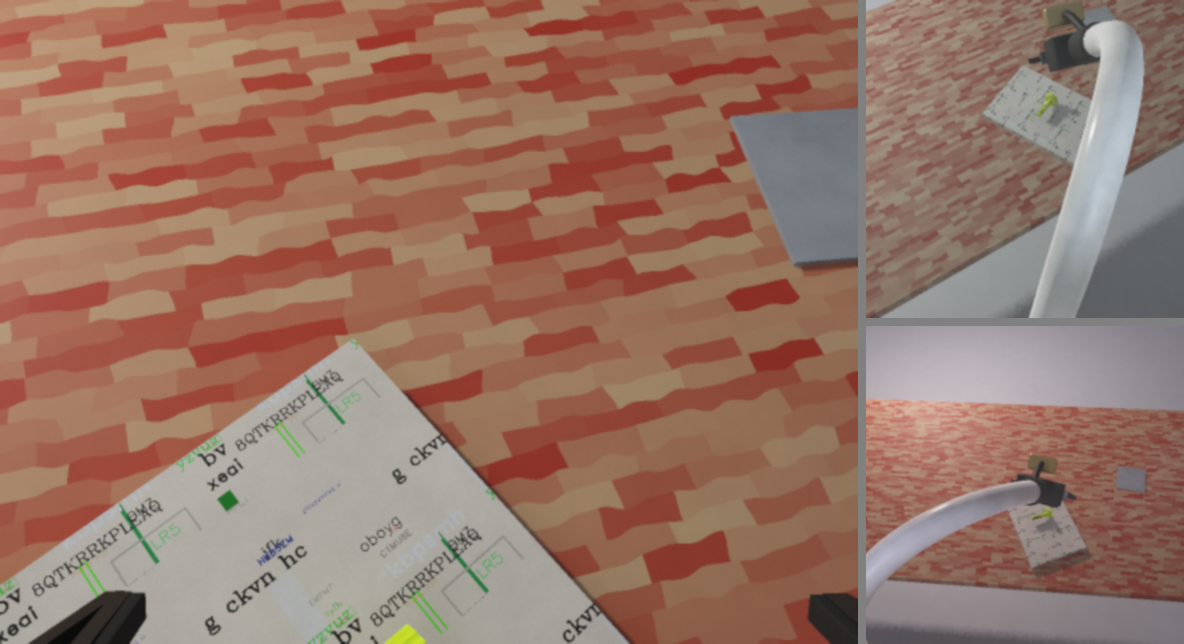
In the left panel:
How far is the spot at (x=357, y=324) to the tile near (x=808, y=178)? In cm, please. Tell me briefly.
About 22.5cm.
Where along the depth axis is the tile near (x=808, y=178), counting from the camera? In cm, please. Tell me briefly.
36.8cm, roughly.
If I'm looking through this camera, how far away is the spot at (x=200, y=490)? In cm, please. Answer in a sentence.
I'd estimate 26.8cm.
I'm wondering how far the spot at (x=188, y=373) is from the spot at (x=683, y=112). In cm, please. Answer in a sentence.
That's roughly 26.7cm.
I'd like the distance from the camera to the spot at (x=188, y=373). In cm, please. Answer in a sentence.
The spot at (x=188, y=373) sits about 30.4cm away.
